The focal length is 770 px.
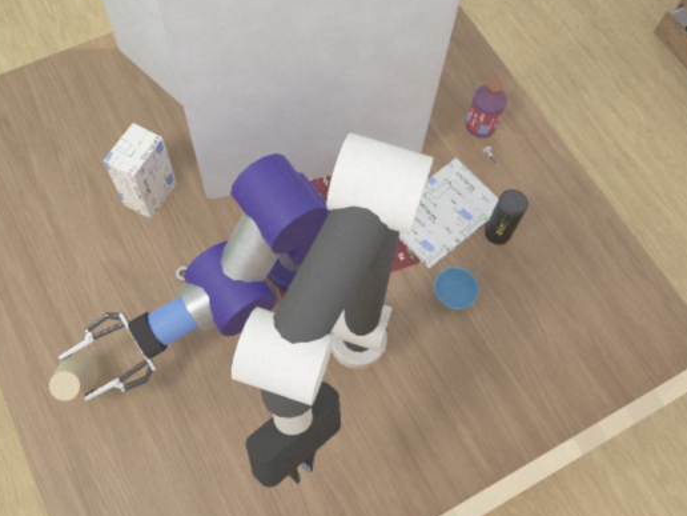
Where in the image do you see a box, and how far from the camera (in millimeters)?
(141, 170), 1352 millimeters

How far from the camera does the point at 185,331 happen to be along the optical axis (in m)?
1.240

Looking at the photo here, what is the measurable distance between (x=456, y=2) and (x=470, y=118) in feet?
1.412

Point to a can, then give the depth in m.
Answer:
[506,216], 1.386 m

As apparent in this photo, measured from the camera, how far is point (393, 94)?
1332mm

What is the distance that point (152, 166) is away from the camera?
1.383 m

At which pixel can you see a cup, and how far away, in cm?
(73, 376), 120.2 cm

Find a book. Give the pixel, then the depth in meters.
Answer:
[449, 212], 1.504 meters

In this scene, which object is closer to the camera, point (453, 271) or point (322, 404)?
point (322, 404)

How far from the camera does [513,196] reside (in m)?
1.386

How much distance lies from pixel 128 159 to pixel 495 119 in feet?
2.334

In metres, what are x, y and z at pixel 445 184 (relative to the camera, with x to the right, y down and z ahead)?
(0.202, -0.145, 1.529)

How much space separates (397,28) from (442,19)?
0.236 ft

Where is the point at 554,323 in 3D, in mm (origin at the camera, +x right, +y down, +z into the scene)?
(391, 121, 1435)

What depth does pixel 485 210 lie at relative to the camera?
4.953ft

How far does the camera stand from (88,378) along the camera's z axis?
124.5cm

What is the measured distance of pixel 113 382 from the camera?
49.14 inches

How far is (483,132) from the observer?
5.160 ft

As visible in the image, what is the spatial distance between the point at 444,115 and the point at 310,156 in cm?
33.1
